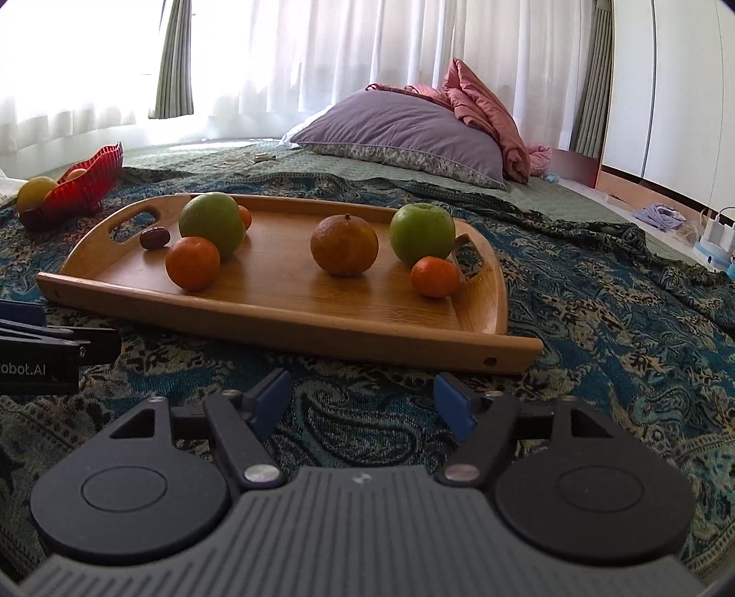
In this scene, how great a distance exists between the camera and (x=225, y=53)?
135.9 centimetres

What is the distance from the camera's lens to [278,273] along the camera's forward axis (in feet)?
0.866

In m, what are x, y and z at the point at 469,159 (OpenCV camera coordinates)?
(0.290, -0.362, 0.853)

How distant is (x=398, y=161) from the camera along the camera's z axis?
91.9 cm

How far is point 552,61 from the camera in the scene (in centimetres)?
126.0

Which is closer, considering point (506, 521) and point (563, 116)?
point (506, 521)

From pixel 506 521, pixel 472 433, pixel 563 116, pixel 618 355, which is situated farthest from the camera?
pixel 563 116

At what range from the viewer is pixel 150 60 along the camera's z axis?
1.212 meters

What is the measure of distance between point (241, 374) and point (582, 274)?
37.7 cm

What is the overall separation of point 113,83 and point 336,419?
1.741 m

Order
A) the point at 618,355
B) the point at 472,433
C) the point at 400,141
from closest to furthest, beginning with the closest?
the point at 472,433
the point at 618,355
the point at 400,141

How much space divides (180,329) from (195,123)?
72.25 inches

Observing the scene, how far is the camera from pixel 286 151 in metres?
1.086

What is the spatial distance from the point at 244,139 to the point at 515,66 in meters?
1.416

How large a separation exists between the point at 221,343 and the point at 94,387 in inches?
3.31

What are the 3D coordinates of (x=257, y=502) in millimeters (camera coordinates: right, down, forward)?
(-18, 35, 48)

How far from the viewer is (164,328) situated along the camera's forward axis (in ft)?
0.635

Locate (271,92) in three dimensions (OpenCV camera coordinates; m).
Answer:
(-0.465, -1.021, 1.493)

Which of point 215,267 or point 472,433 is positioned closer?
point 472,433

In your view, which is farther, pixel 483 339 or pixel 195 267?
pixel 195 267

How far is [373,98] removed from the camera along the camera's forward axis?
0.999m

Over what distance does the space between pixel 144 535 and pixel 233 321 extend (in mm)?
155

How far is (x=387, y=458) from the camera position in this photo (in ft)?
0.443
